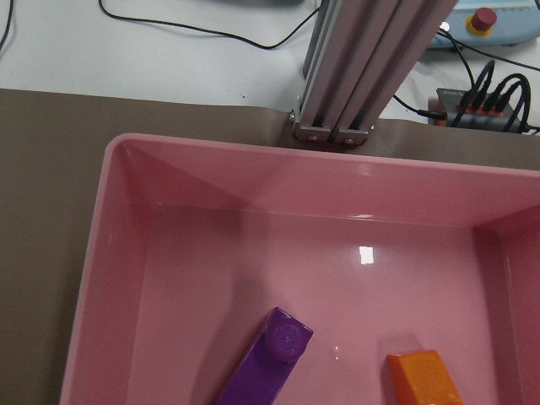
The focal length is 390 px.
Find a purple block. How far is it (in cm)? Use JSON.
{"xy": [256, 383], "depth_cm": 25.8}
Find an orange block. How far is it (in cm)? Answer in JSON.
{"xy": [423, 381], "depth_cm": 27.4}
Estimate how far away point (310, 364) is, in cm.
30.0
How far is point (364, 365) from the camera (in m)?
0.30
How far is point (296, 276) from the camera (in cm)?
32.1
